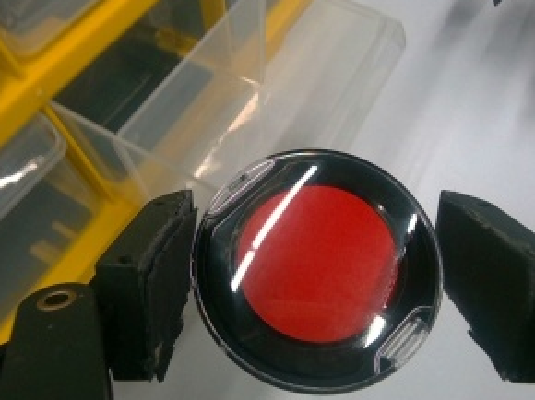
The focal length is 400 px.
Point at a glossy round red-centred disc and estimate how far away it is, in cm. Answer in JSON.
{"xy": [316, 253], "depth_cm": 8.7}
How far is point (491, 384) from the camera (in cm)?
21.0
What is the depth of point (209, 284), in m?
0.086
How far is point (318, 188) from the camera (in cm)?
9.2
